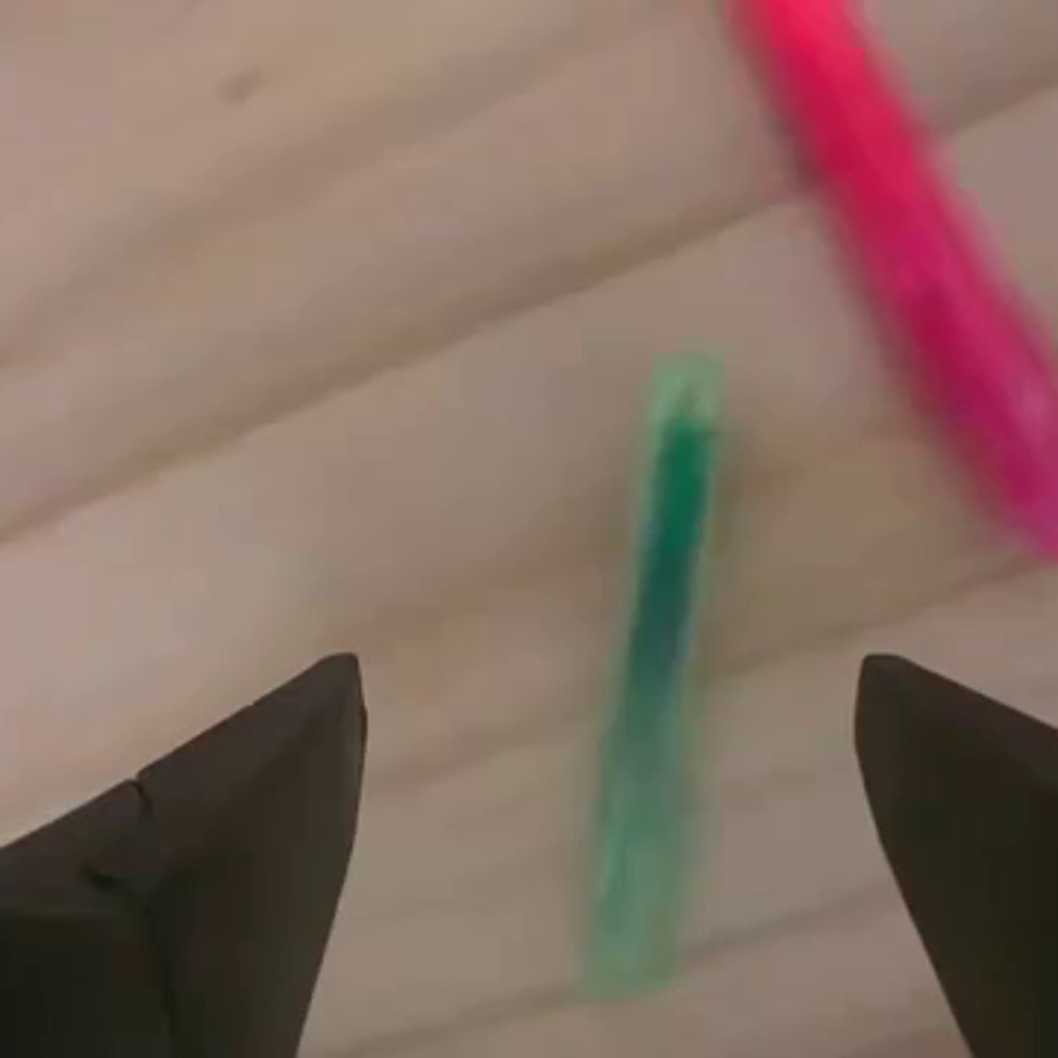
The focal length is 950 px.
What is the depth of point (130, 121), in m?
0.127
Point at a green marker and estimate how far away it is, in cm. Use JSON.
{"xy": [659, 662], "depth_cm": 12.8}
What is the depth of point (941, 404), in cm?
12.0
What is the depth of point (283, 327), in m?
0.129
